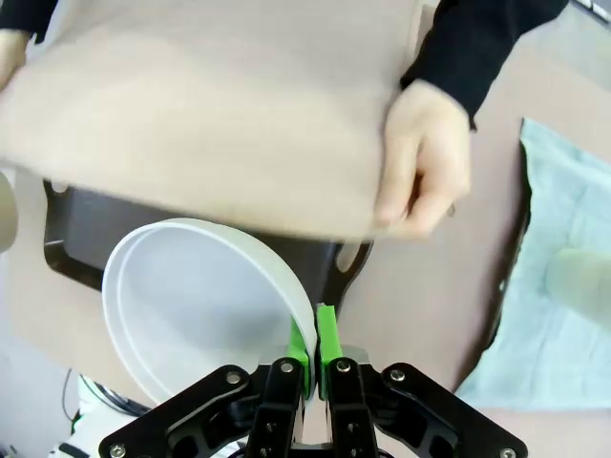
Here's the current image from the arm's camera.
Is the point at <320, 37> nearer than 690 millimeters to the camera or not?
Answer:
yep
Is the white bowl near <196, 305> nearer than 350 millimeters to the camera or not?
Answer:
yep
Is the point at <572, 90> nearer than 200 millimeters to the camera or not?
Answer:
nope
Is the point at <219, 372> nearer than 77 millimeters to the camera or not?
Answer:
nope
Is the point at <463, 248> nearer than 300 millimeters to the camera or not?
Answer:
nope
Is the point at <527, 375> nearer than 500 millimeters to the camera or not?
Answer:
yep
